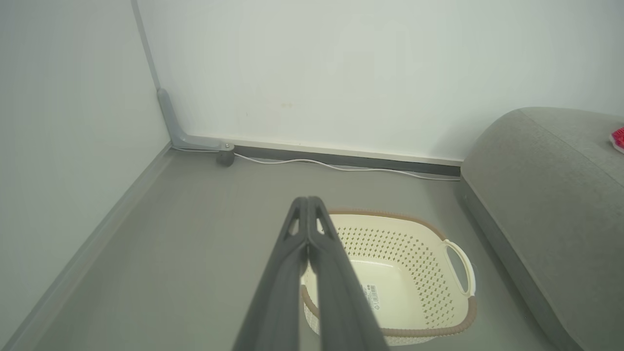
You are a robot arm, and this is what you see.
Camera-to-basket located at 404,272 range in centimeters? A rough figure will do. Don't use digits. fifty-eight centimetres
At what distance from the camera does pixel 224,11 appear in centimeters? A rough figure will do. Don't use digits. sixty centimetres
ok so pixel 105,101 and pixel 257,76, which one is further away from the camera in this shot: pixel 257,76
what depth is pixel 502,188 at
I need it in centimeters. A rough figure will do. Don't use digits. fifty-eight centimetres
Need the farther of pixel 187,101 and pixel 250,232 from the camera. pixel 187,101
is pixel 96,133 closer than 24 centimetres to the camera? no
